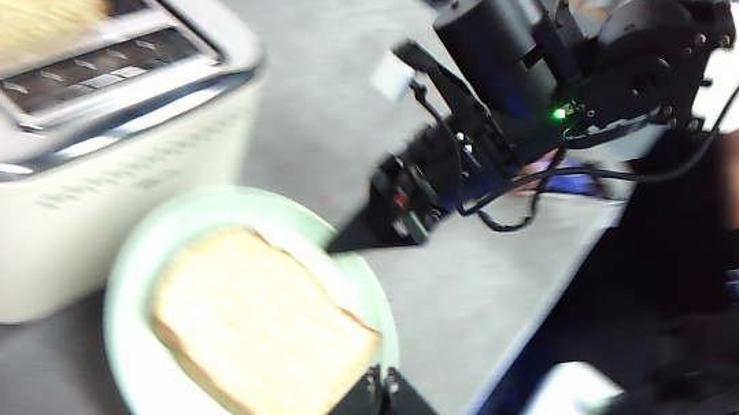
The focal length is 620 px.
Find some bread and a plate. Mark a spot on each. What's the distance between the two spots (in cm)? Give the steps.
Bread: at (244, 317), depth ≈ 44.8 cm
Plate: at (174, 411), depth ≈ 41.5 cm
Offset in the image plane ≈ 7.1 cm
Depth offset = 44.8 − 41.5 = 3.3 cm
Straight-line distance = √(offset in the image plane² + depth offset²) = √(7.1² + 3.3²) = 7.8 cm
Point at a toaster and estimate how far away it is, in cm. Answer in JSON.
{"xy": [62, 145], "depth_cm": 35.4}
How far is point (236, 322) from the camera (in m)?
0.44
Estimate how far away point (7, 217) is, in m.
0.36
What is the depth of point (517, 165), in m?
0.40
